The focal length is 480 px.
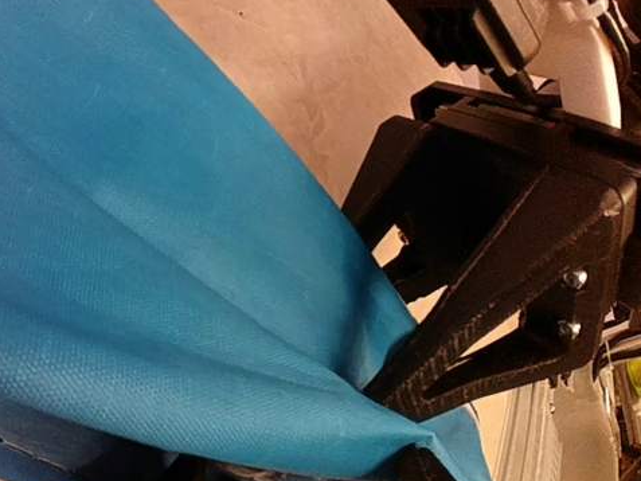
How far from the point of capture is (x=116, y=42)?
0.124 metres

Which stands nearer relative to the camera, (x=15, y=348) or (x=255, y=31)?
(x=15, y=348)

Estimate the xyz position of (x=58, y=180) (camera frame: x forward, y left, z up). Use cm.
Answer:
(9.3, 5.8, 1.3)

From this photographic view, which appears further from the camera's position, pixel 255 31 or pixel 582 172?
pixel 255 31

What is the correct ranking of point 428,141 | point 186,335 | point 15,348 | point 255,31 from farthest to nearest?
point 255,31 > point 428,141 > point 186,335 > point 15,348

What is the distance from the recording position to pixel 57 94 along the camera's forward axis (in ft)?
0.342

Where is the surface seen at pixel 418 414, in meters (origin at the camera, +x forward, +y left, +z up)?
(0.117, -0.026, -0.045)

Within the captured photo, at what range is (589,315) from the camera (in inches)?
4.57

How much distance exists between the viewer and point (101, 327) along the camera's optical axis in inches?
3.02

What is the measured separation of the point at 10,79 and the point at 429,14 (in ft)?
0.337

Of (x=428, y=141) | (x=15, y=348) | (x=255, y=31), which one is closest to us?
(x=15, y=348)

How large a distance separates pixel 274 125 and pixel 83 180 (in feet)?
0.303

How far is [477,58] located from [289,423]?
91 mm

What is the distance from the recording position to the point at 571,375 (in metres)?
0.483

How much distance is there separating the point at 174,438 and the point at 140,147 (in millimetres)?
79

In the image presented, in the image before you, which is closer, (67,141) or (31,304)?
(31,304)

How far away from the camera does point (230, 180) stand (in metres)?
0.134

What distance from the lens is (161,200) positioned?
117 millimetres

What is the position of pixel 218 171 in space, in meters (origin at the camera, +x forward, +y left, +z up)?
(0.133, 0.029, 0.020)

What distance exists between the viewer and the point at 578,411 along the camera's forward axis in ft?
1.544

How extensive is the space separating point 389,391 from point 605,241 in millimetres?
64

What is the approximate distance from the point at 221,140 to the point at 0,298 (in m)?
0.085

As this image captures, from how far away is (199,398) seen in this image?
2.88 inches
